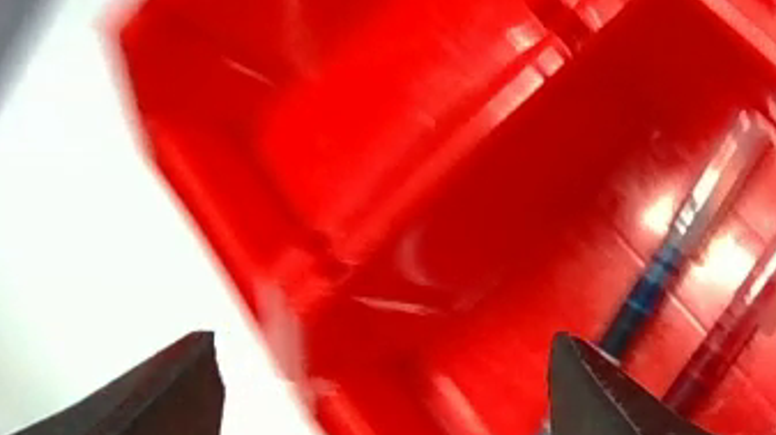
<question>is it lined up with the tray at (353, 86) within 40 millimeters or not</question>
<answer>No</answer>
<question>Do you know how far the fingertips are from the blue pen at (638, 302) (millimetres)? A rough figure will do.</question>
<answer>147 millimeters</answer>
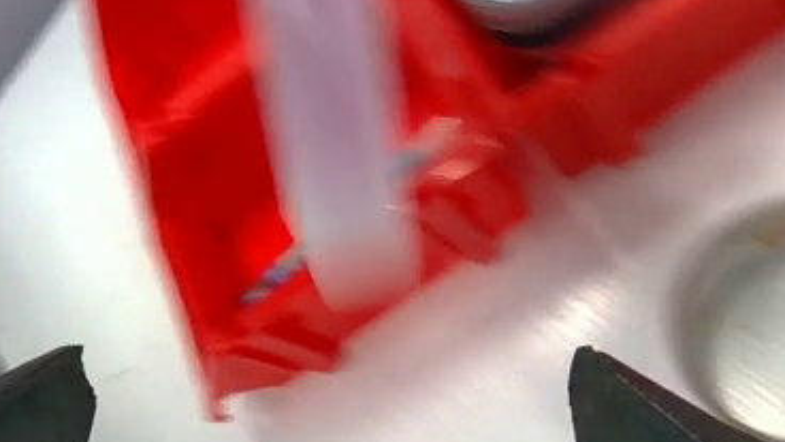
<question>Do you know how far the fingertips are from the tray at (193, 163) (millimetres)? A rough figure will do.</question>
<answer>271 millimeters</answer>
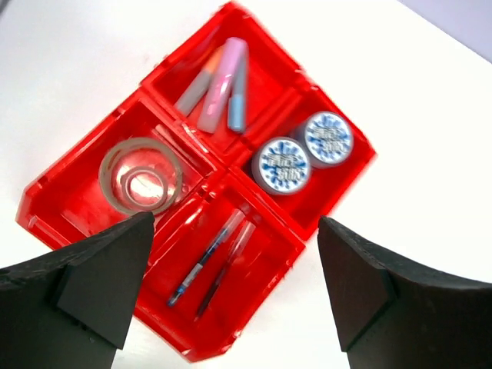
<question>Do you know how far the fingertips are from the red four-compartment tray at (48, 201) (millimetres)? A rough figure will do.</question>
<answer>235 millimeters</answer>
